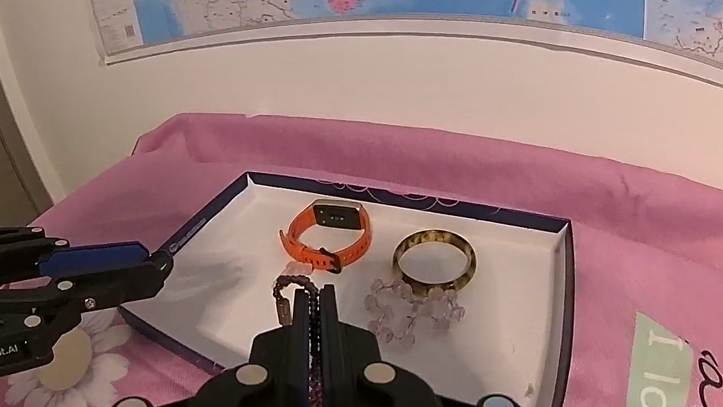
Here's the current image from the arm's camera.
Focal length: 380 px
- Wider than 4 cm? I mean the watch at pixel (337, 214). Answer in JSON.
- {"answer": true}
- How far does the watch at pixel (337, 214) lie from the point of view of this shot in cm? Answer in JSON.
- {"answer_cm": 32}
